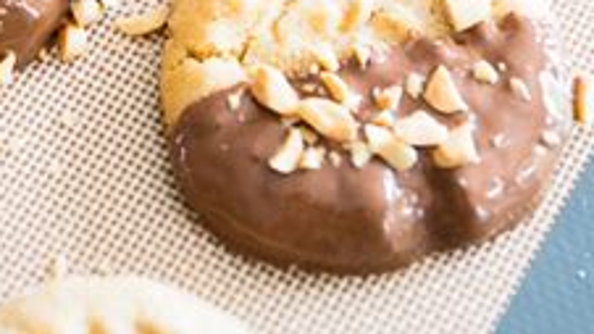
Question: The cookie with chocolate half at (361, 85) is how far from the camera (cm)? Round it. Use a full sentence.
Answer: From where the picture was taken, the cookie with chocolate half at (361, 85) is about 47 cm away.

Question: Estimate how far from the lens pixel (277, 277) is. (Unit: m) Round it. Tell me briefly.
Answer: Measured from the camera, pixel (277, 277) is 0.47 m away.

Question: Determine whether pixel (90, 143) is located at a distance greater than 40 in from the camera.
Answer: No.

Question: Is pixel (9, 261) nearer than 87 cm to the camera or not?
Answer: Yes.

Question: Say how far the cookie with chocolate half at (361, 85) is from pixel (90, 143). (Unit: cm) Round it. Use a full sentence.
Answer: From the cookie with chocolate half at (361, 85) to pixel (90, 143) it is 4 cm.

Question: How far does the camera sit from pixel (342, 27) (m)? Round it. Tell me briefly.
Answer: The depth of pixel (342, 27) is 0.48 m.

